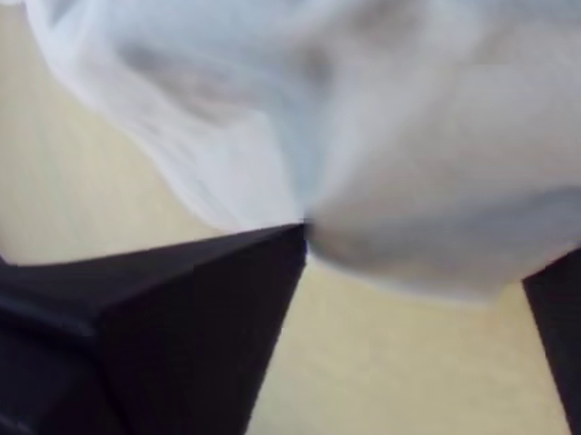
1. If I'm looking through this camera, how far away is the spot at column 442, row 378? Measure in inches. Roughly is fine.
6
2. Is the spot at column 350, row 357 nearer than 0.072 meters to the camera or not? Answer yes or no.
No.
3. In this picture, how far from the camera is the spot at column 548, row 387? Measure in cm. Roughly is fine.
13
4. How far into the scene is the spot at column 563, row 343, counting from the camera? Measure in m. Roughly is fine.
0.08
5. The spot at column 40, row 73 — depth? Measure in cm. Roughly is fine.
22
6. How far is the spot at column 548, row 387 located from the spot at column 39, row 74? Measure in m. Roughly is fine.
0.27
